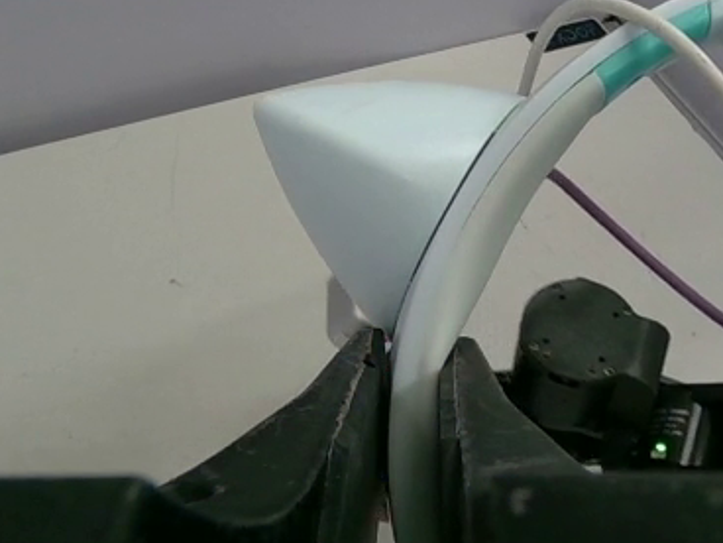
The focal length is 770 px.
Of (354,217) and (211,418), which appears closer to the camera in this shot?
(354,217)

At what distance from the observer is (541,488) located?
3.6 centimetres

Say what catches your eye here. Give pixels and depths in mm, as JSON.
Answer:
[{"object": "white headband", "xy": [480, 207], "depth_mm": 127}]

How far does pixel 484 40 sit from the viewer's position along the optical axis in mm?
863

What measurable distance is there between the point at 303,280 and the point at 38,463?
0.236 meters

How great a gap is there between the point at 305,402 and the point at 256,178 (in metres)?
0.607

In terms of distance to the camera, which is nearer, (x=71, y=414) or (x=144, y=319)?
(x=71, y=414)

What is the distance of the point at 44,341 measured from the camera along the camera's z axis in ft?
1.946

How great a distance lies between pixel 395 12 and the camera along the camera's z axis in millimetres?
770

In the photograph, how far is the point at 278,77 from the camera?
0.773m

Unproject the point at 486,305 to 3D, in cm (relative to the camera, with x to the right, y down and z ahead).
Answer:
(11.0, 3.0, 66.8)

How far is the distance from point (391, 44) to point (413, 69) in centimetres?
3.4

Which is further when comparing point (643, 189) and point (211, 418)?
point (643, 189)

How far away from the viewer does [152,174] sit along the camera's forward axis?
0.688 meters

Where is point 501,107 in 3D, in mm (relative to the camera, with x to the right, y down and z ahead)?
(25, -29, 134)

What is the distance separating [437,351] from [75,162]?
61.8 cm

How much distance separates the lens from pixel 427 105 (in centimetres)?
13.9

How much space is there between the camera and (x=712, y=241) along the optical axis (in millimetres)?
754
